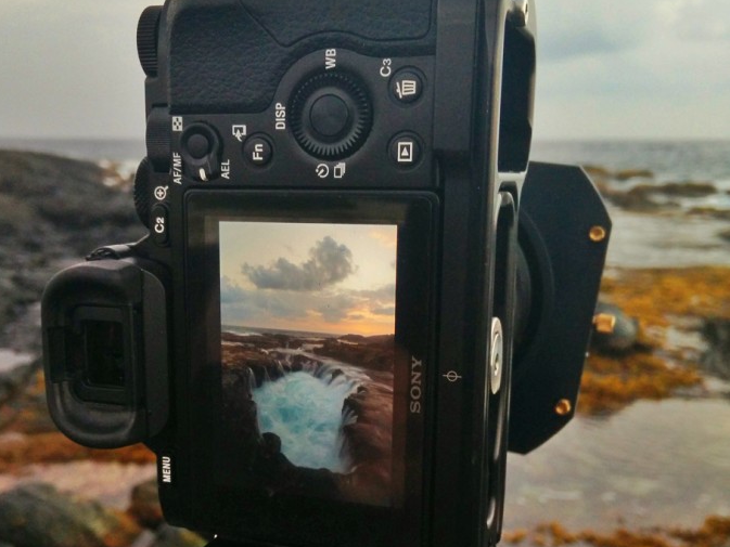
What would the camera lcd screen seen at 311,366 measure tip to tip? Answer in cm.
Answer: About 7.8cm.
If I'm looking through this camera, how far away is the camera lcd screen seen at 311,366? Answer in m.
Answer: About 0.286m.
